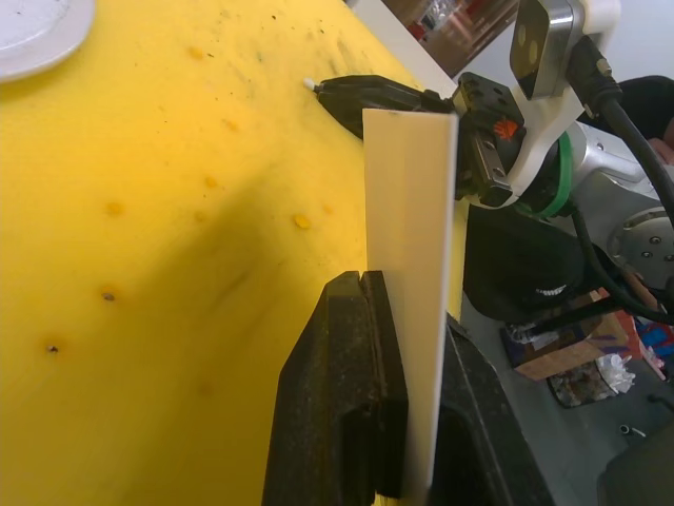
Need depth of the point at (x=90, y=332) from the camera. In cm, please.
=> Maybe 8.4 centimetres.
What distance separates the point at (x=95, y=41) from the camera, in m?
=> The camera is 0.129 metres from the point at (x=95, y=41).
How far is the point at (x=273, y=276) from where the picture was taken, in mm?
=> Its depth is about 127 millimetres.
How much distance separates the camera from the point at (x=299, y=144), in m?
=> It's roughly 0.178 metres from the lens.
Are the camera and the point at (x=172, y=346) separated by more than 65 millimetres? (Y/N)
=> Y
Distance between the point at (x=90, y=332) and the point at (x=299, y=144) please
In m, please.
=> It's about 0.118 metres.
